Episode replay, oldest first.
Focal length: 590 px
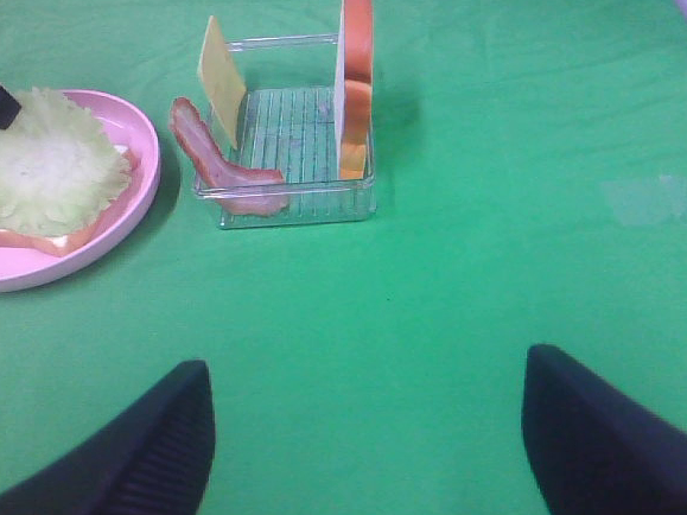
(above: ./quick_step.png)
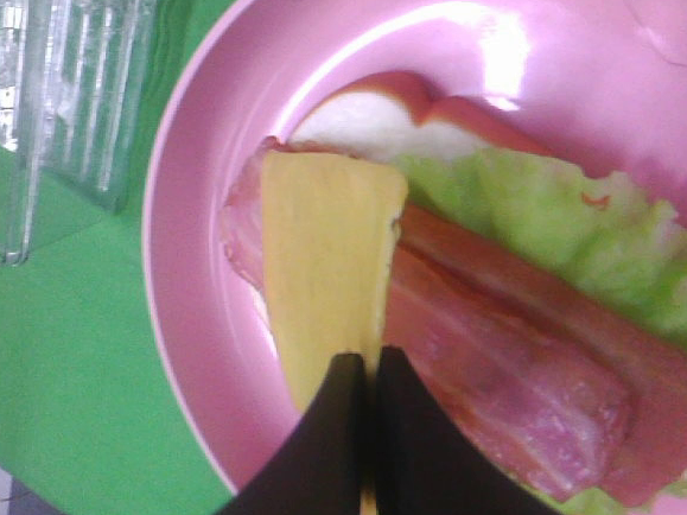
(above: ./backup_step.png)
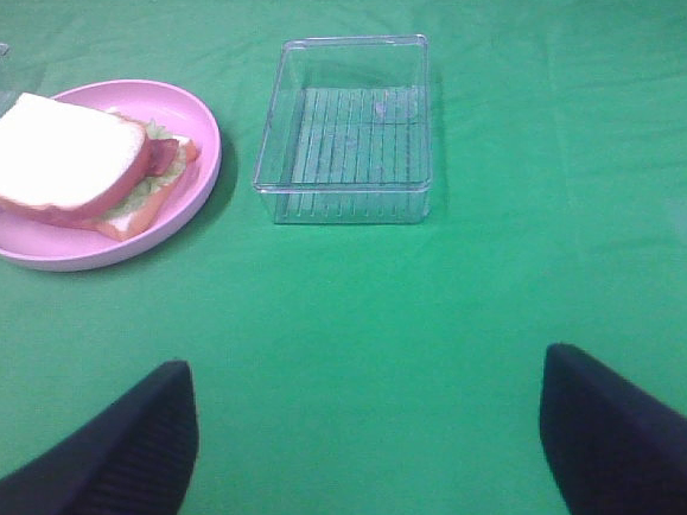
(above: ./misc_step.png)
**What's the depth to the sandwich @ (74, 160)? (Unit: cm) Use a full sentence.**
From where the picture was taken, the sandwich @ (74, 160) is about 46.0 cm away.

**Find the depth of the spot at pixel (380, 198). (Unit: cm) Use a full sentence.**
The spot at pixel (380, 198) sits 44.4 cm from the camera.

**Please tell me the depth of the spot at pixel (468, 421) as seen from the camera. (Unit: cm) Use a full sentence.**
The distance between the lens and the spot at pixel (468, 421) is 36.1 cm.

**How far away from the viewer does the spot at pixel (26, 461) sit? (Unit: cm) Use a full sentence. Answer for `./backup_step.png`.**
The camera sees the spot at pixel (26, 461) at a depth of 34.7 cm.

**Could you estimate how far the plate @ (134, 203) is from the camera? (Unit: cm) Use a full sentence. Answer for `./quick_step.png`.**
Looking through the camera, the plate @ (134, 203) is about 45.1 cm away.

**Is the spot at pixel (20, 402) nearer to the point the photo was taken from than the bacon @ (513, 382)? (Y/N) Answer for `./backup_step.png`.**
N

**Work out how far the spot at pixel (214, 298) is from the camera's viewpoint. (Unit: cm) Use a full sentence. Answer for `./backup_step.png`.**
Seen from the camera, the spot at pixel (214, 298) lies at a depth of 21.7 cm.

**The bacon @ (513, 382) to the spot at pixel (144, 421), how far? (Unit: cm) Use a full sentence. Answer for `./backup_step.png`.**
The 3D distance between the bacon @ (513, 382) and the spot at pixel (144, 421) comes to 19.6 cm.

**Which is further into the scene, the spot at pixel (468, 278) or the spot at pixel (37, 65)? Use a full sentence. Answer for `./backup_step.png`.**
Of the spot at pixel (468, 278) and the spot at pixel (37, 65), the one sitting further away is the spot at pixel (37, 65).

